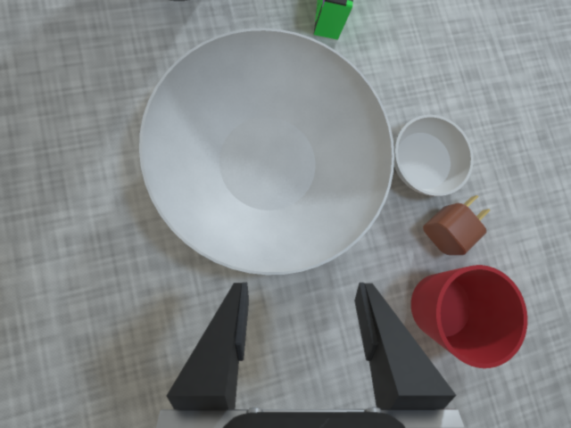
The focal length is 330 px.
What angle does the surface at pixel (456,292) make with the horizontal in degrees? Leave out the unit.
0
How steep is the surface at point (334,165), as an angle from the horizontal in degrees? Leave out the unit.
29
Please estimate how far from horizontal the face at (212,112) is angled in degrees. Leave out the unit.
30
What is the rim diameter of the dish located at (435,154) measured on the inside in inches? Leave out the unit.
2.2
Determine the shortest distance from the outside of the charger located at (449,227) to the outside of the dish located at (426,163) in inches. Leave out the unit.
0.3
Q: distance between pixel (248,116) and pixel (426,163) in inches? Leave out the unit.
5.4
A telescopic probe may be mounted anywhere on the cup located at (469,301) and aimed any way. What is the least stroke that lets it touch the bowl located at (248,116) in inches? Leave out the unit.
2.2
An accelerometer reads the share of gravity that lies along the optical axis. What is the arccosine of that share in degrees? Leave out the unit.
11
